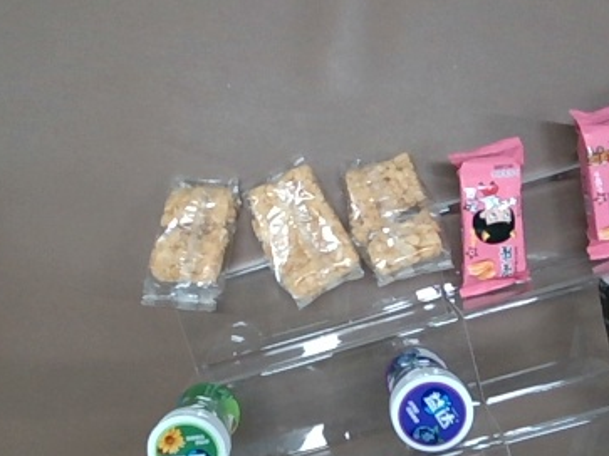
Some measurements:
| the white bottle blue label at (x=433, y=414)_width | 5 cm. |
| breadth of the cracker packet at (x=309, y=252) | 7 cm. |
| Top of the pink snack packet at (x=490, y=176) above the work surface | 7 cm. |
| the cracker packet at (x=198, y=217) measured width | 6 cm. |
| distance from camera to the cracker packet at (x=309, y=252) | 55 cm. |
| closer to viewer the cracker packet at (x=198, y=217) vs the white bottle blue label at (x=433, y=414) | The white bottle blue label. |
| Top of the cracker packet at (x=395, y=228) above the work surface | 6 cm. |
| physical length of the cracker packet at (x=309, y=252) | 11 cm. |
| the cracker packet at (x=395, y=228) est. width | 7 cm. |
